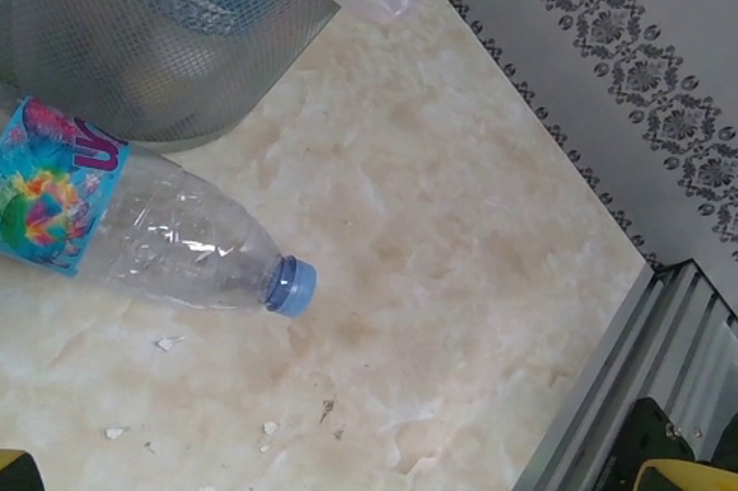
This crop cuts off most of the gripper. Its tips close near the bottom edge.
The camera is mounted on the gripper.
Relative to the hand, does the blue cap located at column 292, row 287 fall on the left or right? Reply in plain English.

Hmm, left.

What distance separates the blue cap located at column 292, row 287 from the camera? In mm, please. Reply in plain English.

Somewhere near 314 millimeters.

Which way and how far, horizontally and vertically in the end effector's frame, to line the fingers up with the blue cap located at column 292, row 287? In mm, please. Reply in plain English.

To center the blue cap located at column 292, row 287 on the tool axis, the gripper moves 23 millimeters to the left and 75 millimeters down.

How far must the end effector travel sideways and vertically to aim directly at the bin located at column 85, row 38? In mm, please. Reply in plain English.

Correction is 112 millimeters to the left and 48 millimeters up.

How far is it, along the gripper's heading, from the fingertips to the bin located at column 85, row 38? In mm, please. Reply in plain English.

210 millimeters in the pointing direction.

